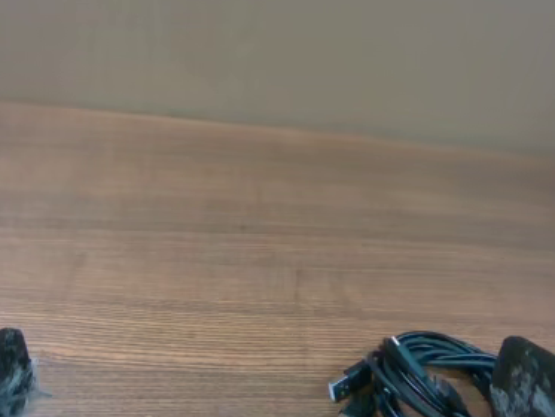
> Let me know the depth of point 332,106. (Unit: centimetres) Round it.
Roughly 63 centimetres from the viewpoint.
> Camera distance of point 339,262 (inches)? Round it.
It's 16 inches away.
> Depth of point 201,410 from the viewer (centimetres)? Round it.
Roughly 27 centimetres from the viewpoint.
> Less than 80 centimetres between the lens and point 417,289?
Yes.
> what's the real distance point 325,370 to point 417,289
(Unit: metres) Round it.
Close to 0.12 metres.
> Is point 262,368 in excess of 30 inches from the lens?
No.
